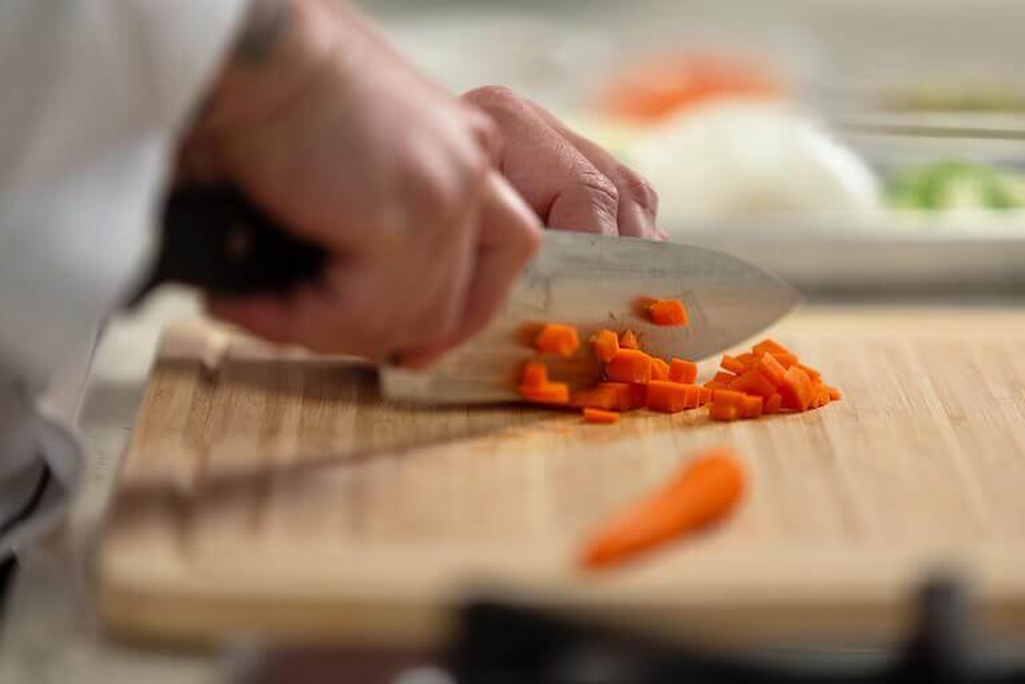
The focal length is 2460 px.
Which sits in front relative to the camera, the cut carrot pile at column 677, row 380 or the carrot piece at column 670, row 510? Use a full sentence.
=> Out of the cut carrot pile at column 677, row 380 and the carrot piece at column 670, row 510, closest to the camera is the carrot piece.
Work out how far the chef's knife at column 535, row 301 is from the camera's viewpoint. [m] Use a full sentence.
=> From the viewpoint of this photo, the chef's knife at column 535, row 301 is 1.088 m away.
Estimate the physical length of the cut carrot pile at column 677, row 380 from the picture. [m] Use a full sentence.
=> The maximum extent of the cut carrot pile at column 677, row 380 is roughly 0.142 m.
